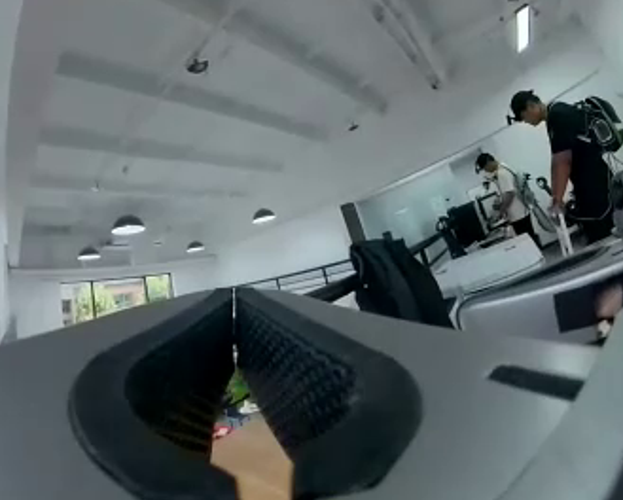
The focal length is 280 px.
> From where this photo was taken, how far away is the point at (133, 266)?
about 6.05 m
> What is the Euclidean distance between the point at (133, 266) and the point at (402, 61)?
about 7.00 m
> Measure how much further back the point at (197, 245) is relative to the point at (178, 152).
about 2.21 m
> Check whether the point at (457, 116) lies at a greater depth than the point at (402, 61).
yes
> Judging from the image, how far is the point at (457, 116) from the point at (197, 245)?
about 6.25 m
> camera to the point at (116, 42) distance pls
about 1.90 m
